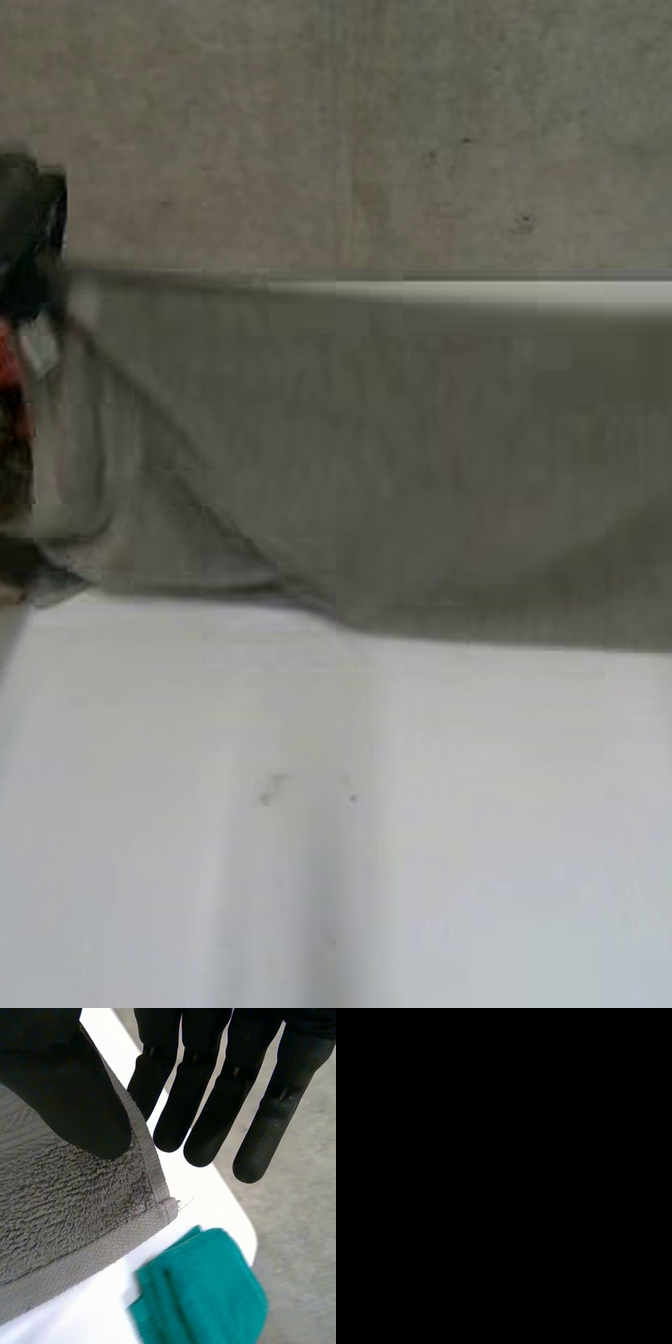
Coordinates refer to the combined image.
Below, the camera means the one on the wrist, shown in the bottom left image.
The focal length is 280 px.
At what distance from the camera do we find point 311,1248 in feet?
2.079

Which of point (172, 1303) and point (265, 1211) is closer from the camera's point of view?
point (172, 1303)

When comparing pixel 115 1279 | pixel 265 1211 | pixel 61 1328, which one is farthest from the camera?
pixel 265 1211

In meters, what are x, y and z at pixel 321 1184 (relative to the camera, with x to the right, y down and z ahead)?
(0.320, 0.017, 0.576)

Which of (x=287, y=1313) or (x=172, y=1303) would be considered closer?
(x=172, y=1303)

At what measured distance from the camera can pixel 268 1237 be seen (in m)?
0.670

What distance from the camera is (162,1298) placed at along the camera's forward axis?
29.8 centimetres

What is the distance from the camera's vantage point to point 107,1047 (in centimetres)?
52.8

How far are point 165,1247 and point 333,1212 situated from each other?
1.330 feet

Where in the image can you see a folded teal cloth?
(201, 1295)

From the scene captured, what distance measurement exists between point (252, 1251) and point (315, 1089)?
35.5cm

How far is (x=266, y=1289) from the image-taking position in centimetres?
72.5

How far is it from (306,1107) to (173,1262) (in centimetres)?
41.6

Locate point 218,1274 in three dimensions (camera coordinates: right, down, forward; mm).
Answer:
(65, 126, 353)

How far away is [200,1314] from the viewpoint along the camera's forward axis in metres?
0.294

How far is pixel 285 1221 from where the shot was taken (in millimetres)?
638

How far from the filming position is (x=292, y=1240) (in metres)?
0.647

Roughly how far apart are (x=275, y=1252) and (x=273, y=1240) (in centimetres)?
3.4
